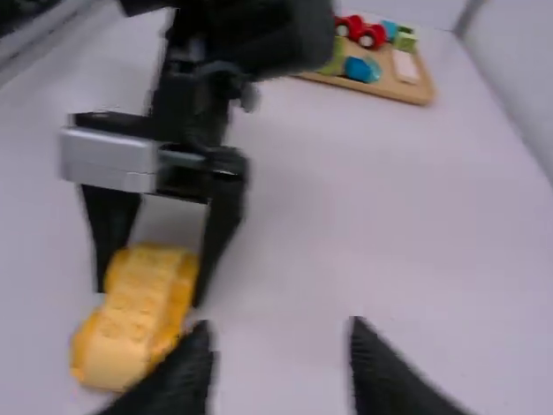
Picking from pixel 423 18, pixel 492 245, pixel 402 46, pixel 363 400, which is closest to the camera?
pixel 363 400

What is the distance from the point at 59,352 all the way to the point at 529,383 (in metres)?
0.327

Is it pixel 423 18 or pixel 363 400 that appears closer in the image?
pixel 363 400

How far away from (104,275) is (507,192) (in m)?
0.430

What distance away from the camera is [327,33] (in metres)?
0.207

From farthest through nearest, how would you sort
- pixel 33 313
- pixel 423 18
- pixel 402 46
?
1. pixel 423 18
2. pixel 402 46
3. pixel 33 313

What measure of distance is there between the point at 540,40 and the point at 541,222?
1.145ft

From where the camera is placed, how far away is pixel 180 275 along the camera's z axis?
22.4 cm

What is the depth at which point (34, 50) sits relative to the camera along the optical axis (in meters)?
0.420

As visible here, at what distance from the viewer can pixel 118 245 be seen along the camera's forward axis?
234 millimetres

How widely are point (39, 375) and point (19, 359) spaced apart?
0.054ft

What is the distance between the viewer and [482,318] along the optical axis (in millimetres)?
282

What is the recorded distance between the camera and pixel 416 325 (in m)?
0.268

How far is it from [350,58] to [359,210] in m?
0.265

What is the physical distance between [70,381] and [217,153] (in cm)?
16.2

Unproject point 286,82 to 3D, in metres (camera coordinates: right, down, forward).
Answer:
(0.014, -0.175, 0.487)

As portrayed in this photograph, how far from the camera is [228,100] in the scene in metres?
0.241

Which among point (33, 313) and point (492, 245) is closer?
point (33, 313)

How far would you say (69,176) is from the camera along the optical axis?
157 millimetres

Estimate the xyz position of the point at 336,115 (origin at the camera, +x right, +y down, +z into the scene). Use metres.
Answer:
(0.078, -0.120, 0.452)

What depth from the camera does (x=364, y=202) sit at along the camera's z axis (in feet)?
1.147

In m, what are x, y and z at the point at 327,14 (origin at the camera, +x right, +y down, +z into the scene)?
(0.030, -0.116, 0.207)

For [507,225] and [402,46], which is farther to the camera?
[402,46]
